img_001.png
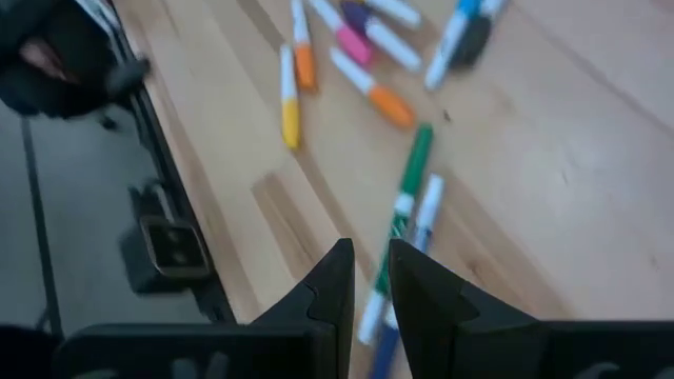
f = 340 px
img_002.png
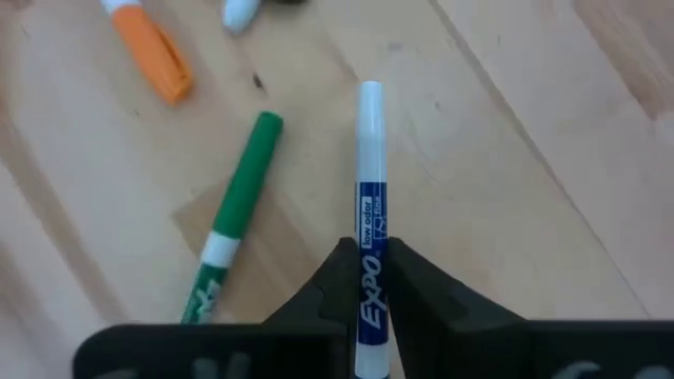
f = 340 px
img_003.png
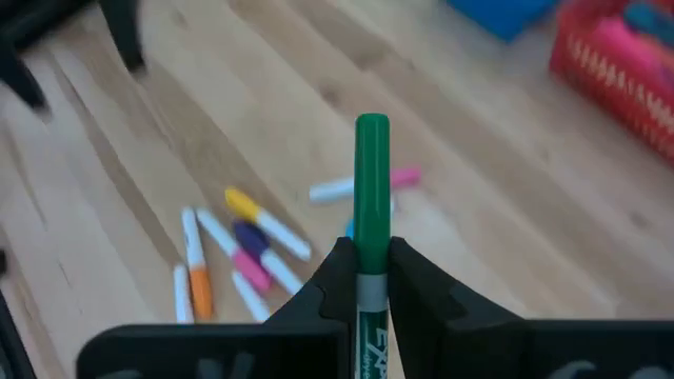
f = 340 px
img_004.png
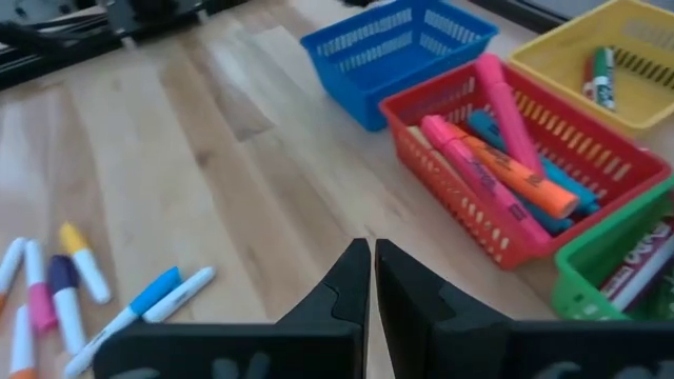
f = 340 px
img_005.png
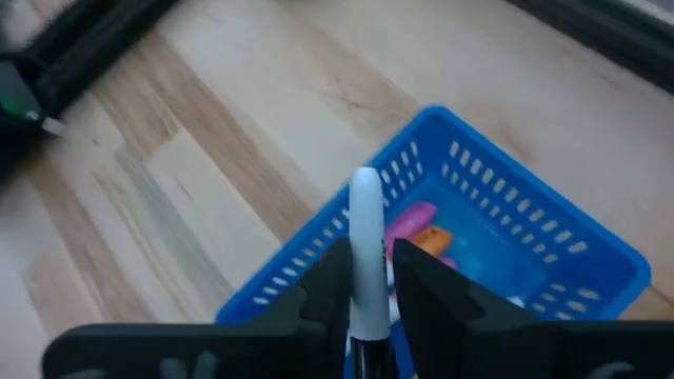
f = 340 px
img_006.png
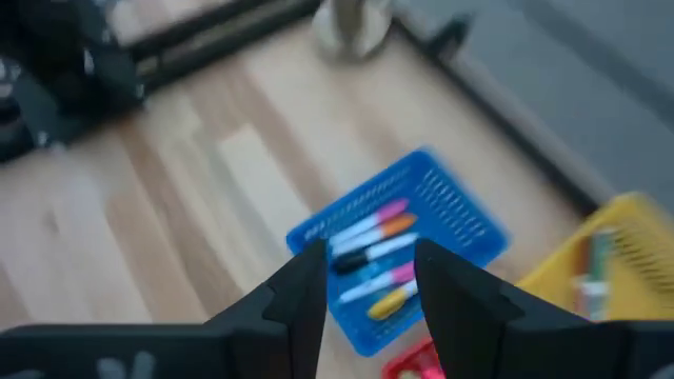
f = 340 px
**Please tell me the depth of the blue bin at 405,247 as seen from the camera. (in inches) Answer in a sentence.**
The blue bin at 405,247 has a depth from the camera of 12.9 inches.

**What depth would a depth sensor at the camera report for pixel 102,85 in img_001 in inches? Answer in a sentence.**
From where the picture was taken, pixel 102,85 in img_001 is about 14.5 inches away.

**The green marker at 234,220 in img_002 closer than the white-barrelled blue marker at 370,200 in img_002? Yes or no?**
no

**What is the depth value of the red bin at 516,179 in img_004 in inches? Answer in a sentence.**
In camera coordinates, the red bin at 516,179 in img_004 has a depth of 9.2 inches.

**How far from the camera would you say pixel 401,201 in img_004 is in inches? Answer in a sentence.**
The camera's distance to pixel 401,201 in img_004 comes out to 10.7 inches.

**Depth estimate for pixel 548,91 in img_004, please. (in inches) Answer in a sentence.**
The estimated depth of pixel 548,91 in img_004 from the camera is 9.8 inches.

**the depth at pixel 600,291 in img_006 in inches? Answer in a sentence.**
Pixel 600,291 in img_006 has a depth from the camera of 11.7 inches.

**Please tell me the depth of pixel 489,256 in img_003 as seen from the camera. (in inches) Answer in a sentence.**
Pixel 489,256 in img_003 appears at a camera distance of 9.7 inches.

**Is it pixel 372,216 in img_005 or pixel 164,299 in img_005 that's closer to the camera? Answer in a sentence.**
Depth-wise, of pixel 372,216 in img_005 and pixel 164,299 in img_005, the nearer is pixel 372,216 in img_005.

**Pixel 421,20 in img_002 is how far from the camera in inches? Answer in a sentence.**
Seen from the camera, pixel 421,20 in img_002 lies at a depth of 5.2 inches.

